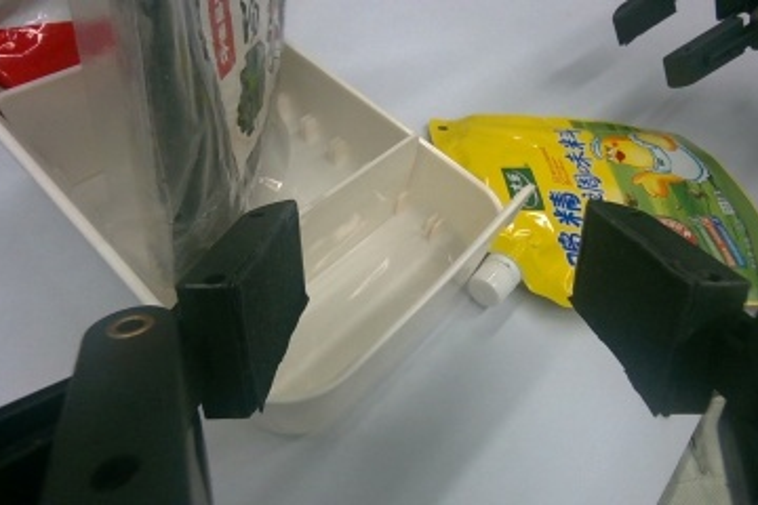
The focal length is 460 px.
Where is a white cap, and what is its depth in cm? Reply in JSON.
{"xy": [495, 278], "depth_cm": 22.4}
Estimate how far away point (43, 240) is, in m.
0.22
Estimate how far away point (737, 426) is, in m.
0.07
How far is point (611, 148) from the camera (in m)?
0.30
